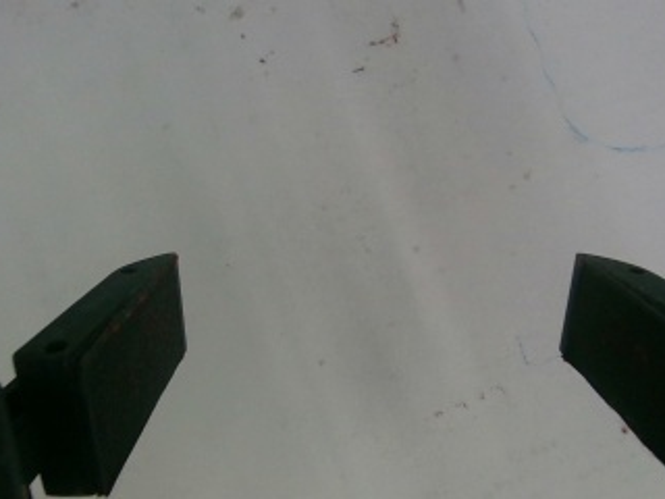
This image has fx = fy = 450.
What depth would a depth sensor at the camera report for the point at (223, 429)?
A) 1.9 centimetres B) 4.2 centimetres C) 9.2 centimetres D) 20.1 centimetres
D
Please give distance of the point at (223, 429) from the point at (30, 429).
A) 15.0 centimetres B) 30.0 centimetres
A
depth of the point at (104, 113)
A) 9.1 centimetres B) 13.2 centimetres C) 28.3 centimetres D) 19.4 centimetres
D
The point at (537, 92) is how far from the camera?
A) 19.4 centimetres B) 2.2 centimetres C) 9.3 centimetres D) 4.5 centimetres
A
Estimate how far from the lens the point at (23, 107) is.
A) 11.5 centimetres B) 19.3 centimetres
B
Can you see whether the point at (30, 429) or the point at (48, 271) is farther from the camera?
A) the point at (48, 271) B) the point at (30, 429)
A
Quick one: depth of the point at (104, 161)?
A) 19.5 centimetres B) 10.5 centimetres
A
